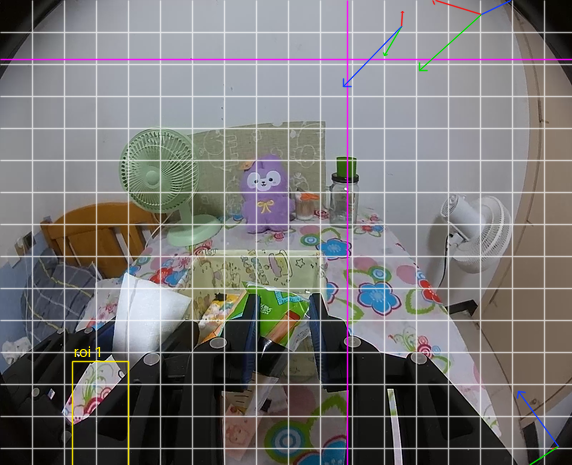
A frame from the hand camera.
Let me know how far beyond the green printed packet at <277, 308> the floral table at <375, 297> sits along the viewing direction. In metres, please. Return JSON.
{"result_m": 0.242}

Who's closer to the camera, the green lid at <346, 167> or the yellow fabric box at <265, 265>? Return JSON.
{"result": "yellow fabric box"}

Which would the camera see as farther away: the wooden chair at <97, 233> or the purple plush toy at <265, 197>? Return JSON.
{"result": "wooden chair"}

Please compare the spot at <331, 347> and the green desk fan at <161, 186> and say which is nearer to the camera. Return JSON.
{"result": "spot at <331, 347>"}

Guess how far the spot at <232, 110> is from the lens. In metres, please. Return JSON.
{"result_m": 0.539}

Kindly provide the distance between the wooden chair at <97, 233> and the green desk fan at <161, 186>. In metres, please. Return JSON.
{"result_m": 0.603}

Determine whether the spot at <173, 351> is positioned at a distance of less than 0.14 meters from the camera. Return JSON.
{"result": true}

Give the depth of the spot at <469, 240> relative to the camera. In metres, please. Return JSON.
{"result_m": 0.544}

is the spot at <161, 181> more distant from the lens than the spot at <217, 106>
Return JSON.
{"result": false}

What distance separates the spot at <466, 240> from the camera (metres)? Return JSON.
{"result_m": 0.558}

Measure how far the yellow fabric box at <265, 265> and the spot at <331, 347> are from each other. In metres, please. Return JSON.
{"result_m": 0.262}

